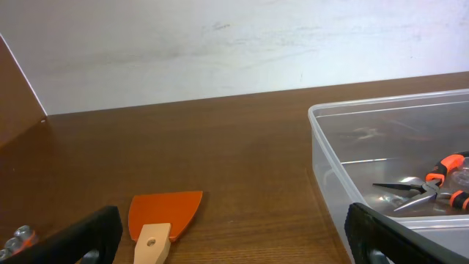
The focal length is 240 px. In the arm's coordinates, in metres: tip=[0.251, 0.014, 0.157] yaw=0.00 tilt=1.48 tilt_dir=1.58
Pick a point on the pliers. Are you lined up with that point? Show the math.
Pliers: at (430, 190)
Going straight down, the gripper lands: below the image
Offset right in the image ≈ 0.217 m
Offset up in the image ≈ 0.140 m
Image right, in the arm's axes = (cos(yaw), sin(yaw)) = (cos(0.00), sin(0.00)) = (1.000, 0.000)
Image up, in the arm's axes = (-sin(yaw), cos(yaw)) = (0.000, 1.000)
Move = offset right × image right + offset up × image up = 0.217 × (1.000, 0.000) + 0.140 × (0.000, 1.000) = (0.217, 0.140) m
Target = tip + move = (0.251, 0.014) + (0.217, 0.140) = (0.468, 0.154) m
Distance to move = √(0.217² + 0.140²) = 0.258 m
Lined up (within 0.02 m)? 0.258 ≥ 0.02, so no
